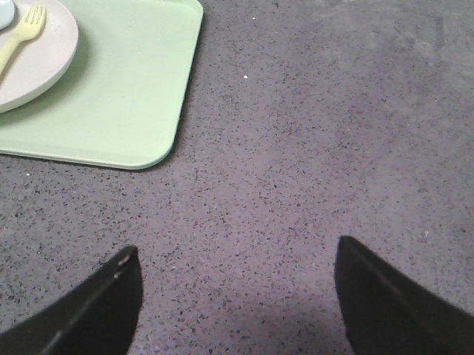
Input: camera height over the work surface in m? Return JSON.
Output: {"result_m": 0.275}
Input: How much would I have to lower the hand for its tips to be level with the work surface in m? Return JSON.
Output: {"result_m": 0.160}
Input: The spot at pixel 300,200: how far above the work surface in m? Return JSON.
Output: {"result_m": 0.000}
